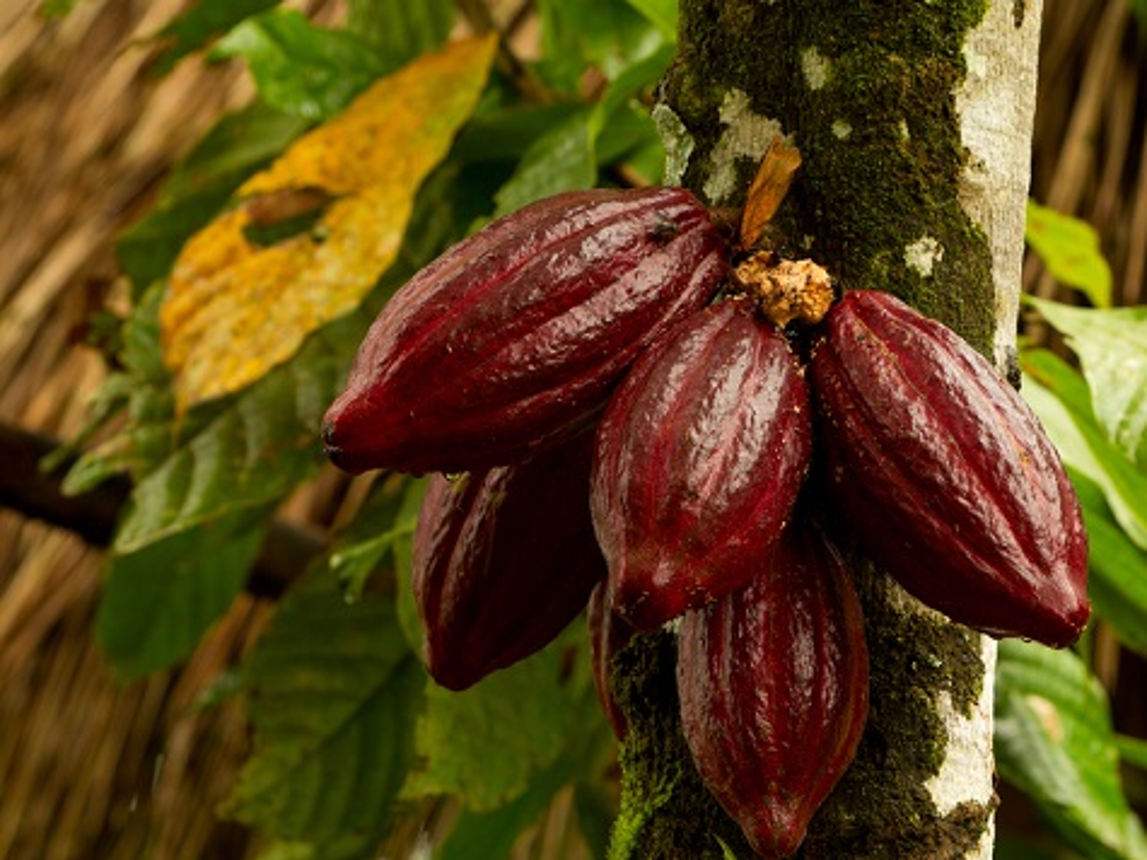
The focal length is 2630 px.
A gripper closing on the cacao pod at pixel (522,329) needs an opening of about 77 mm.
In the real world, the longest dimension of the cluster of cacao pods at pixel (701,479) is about 268 mm.
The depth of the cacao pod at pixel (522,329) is 924 mm.
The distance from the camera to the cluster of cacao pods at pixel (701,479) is 887 mm.
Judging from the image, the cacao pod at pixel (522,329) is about 158 mm long.
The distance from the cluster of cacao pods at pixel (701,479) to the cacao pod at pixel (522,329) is 90 mm.
